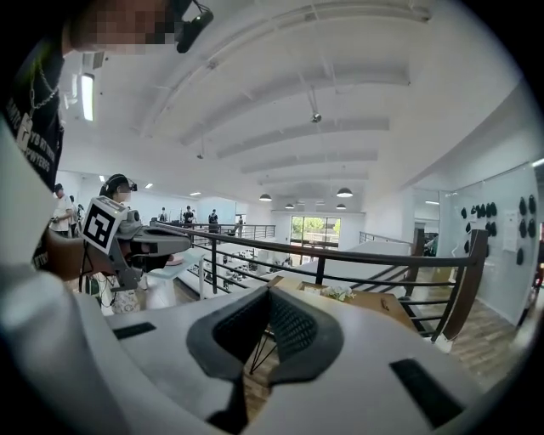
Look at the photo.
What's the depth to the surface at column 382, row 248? 1903mm
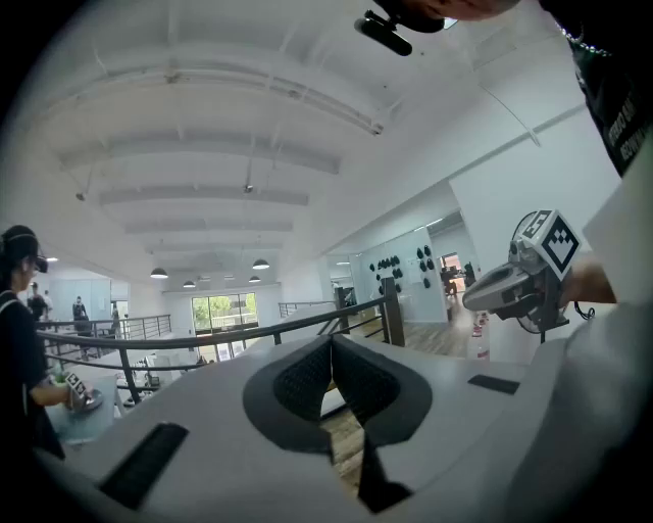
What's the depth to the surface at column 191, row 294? 5117mm
